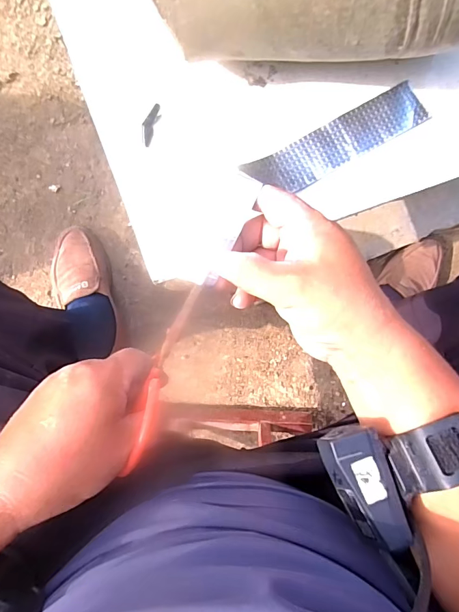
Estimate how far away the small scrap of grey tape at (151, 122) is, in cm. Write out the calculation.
Opposite edges: (159, 104), (143, 144)
True span: about 3.9 cm
Span in the image = sqrt((159 - 143)^2 + (144 - 104)^2) = 43 px
Focal length: about 400 px
Depth = focal length * true span / span in the image = 400 * 3.9 / 43 = 36.3 cm
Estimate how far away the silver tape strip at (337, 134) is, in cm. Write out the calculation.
Opposite edges: (259, 182), (419, 100)
True span: about 16.4 cm
Span in the image = sqrt((419 - 259)^2 + (182 - 100)^2) = 180 px
Depth = focal length * true span / span in the image = 400 * 16.4 / 180 = 36.4 cm
